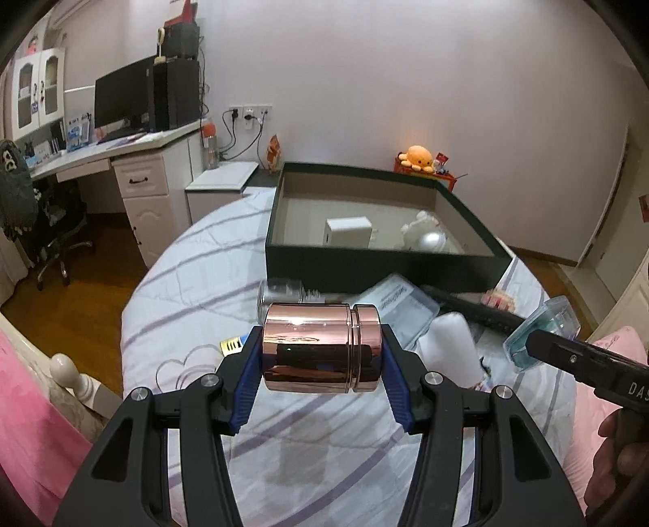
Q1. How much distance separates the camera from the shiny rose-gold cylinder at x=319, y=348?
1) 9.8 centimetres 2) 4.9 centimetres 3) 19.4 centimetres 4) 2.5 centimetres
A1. 1) 9.8 centimetres

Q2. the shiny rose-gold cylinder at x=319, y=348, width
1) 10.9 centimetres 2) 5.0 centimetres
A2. 2) 5.0 centimetres

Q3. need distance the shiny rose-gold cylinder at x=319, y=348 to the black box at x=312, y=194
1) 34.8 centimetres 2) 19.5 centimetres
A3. 1) 34.8 centimetres

